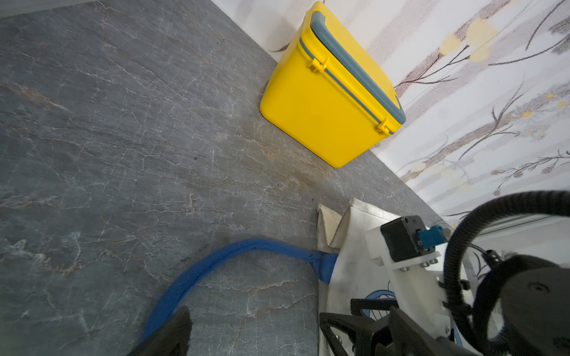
Operator: How far from pixel (337, 185) is pixel (158, 219) (centimetres)?
Robot: 30.0 centimeters.
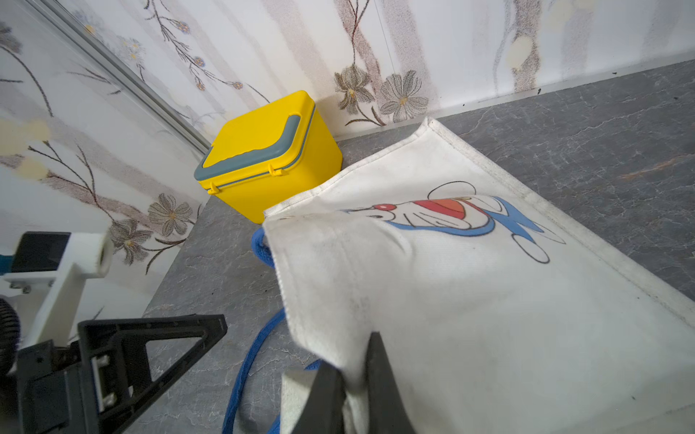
Operator: How far from pixel (131, 164) is pixel (384, 75) (centimetres)?
Robot: 64.8 centimeters.
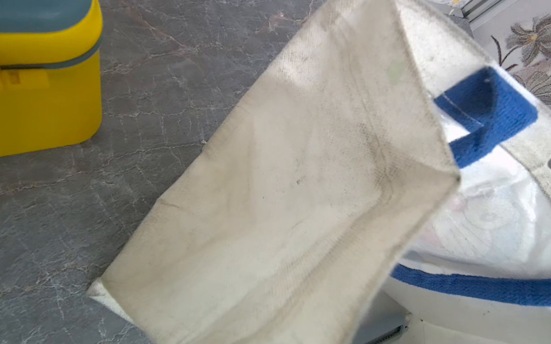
Operator: How far from pixel (163, 141) is pixel (33, 120) (centimetres)?
Robot: 9.2 centimeters.
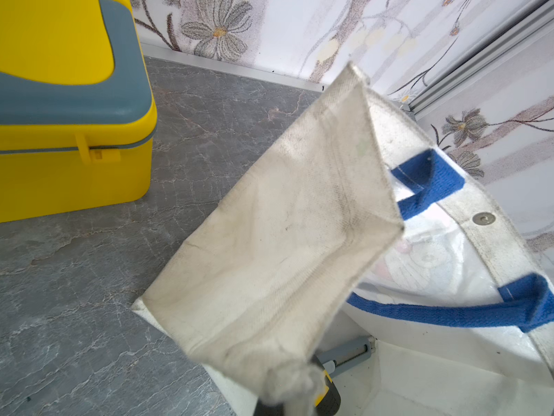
Operator: How far from pixel (169, 222) is pixel (210, 175) (centimetres)?
Robot: 7.1 centimeters.
